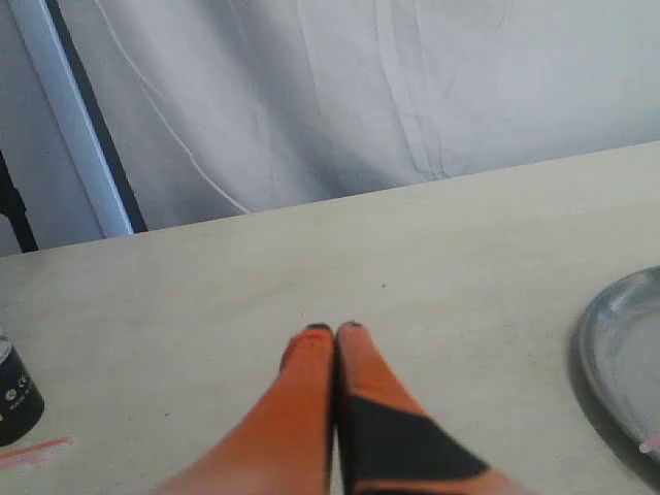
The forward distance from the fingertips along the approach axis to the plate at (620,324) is 23.5 centimetres.
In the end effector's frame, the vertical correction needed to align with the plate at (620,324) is 13.4 centimetres down.
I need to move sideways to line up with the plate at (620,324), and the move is 21.8 centimetres to the right.
